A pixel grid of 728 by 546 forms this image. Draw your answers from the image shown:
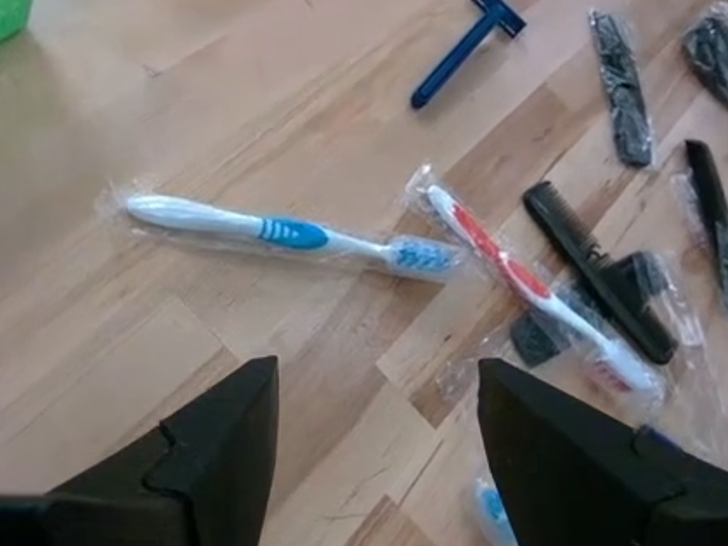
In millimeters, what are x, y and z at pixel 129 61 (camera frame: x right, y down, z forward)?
(-117, -105, 274)

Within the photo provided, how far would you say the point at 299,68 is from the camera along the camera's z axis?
313 mm

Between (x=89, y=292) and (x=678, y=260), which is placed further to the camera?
(x=678, y=260)

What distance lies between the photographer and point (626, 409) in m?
0.320

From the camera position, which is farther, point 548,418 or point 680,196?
point 680,196

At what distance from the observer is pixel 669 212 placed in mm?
392

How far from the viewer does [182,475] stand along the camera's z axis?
2.38 inches

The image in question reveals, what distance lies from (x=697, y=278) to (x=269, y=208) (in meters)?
0.286

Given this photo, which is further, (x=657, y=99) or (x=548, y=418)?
(x=657, y=99)

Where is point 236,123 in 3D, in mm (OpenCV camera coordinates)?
(-66, -76, 286)

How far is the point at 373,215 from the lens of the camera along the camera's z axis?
30.0cm

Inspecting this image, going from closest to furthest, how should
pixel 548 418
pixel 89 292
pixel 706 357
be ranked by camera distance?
pixel 548 418
pixel 89 292
pixel 706 357

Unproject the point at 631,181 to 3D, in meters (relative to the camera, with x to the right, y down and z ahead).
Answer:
(0.177, -0.061, 0.387)

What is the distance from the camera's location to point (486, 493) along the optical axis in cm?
27.0

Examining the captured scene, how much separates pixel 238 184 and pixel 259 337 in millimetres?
77

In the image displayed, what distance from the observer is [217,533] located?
67mm

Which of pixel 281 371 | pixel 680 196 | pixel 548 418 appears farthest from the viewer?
pixel 680 196

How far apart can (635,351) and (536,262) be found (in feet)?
0.252

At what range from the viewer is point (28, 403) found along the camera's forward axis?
0.210 metres

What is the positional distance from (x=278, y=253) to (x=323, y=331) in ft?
0.143

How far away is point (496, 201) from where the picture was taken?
336mm

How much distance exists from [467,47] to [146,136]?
201mm

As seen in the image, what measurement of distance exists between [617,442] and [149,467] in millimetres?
57
